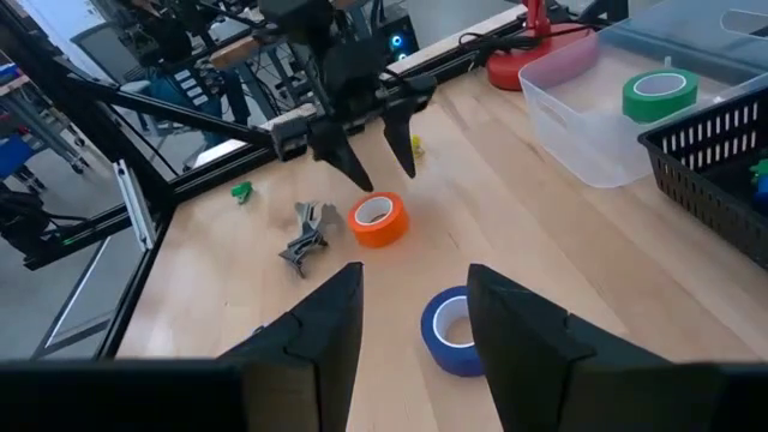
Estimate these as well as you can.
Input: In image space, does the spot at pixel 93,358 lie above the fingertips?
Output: No.
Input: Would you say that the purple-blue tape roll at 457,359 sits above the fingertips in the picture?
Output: No.
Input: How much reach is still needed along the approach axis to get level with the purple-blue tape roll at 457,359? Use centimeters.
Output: Roughly 11.5 centimeters.
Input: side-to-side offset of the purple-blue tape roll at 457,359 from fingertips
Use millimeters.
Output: 39 millimeters right.
